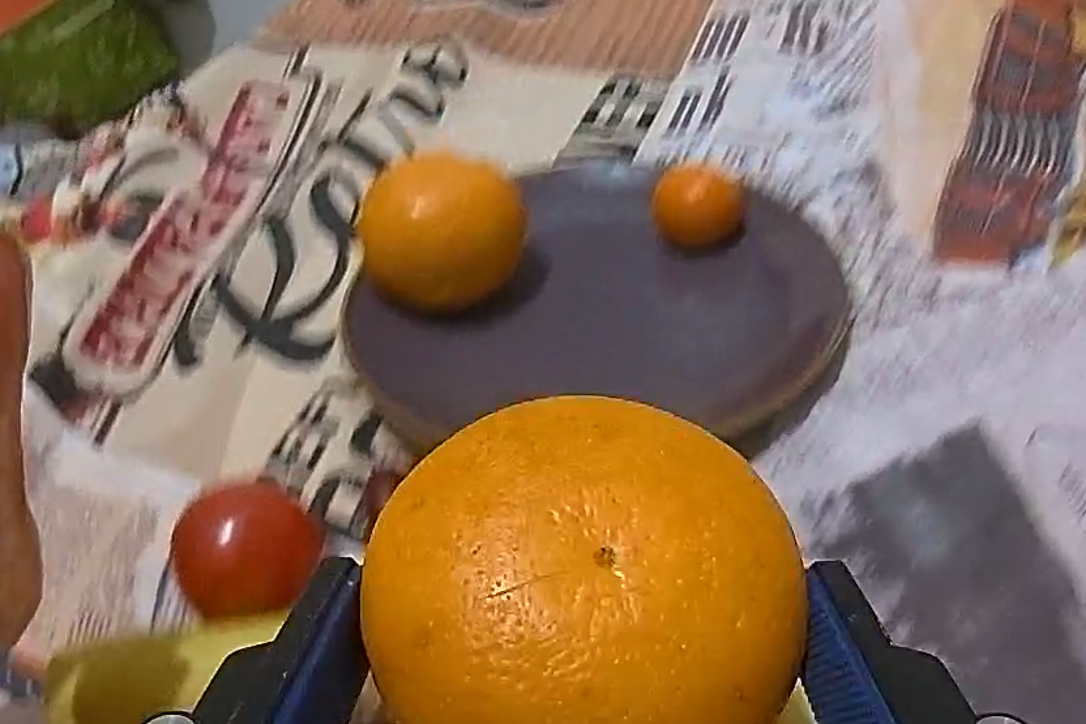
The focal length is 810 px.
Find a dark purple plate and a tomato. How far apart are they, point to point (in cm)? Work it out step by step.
Dark purple plate: at (719, 335), depth ≈ 29.7 cm
Tomato: at (248, 548), depth ≈ 22.0 cm
Difference in the image plane ≈ 16.3 cm
Depth difference = 29.7 − 22.0 = 7.7 cm
Total distance = √(difference in the image plane² + depth difference²) = √(16.3² + 7.7²) = 18.0 cm
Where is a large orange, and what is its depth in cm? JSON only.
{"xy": [582, 583], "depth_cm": 9.2}
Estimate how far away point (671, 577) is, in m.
0.093
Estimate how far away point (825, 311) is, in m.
0.286
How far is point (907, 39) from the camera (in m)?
0.407
